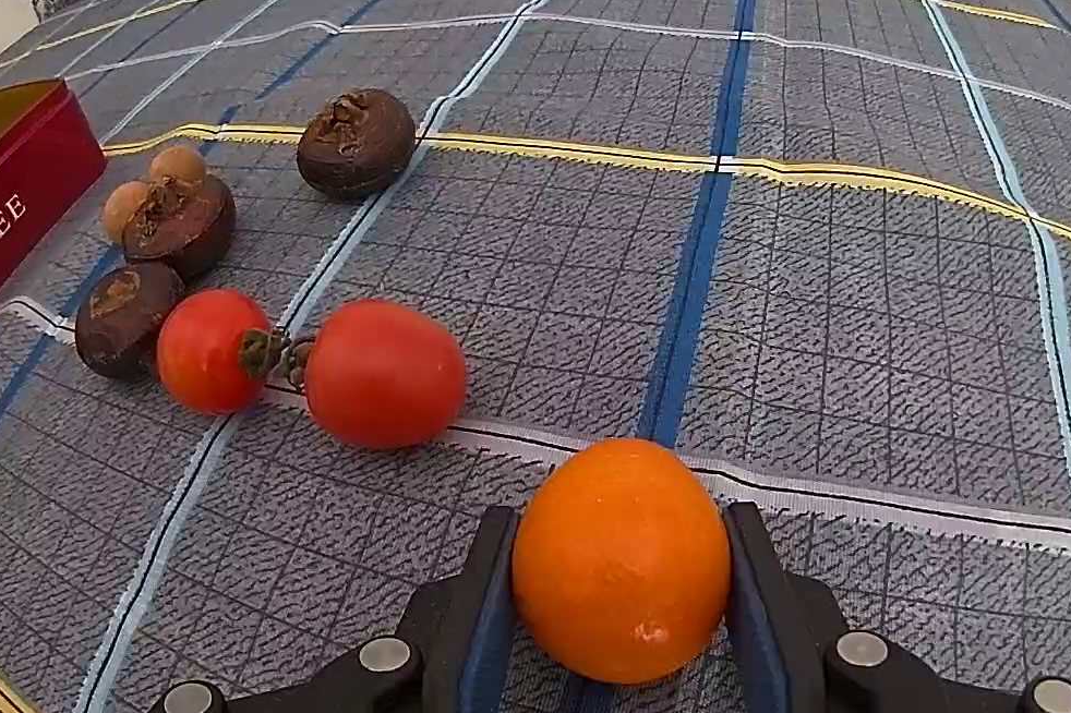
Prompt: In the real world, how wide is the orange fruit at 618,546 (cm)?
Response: 3.4

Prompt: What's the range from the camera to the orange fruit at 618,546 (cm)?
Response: 9.4

